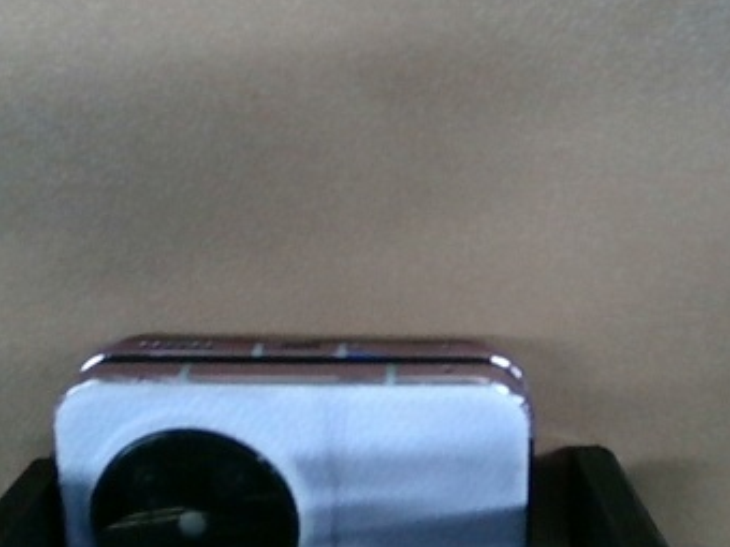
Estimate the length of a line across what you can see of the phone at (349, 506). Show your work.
Physical size ≈ 7.1 cm
Edges: (65, 506), (524, 506)
Size in pixels = 524 − 65 = 459 px
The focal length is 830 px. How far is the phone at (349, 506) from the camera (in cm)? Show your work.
Distance from the camera = focal length × physical size ÷ size in pixels = 830 × 7.1 ÷ 459 = 12.8 cm
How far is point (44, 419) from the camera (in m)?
0.143
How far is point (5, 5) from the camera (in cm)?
13.0
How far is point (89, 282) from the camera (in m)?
0.138
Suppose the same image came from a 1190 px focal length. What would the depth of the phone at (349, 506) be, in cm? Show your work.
Distance from the camera = focal length × physical size ÷ size in pixels = 1190 × 7.1 ÷ 459 = 18.4 cm
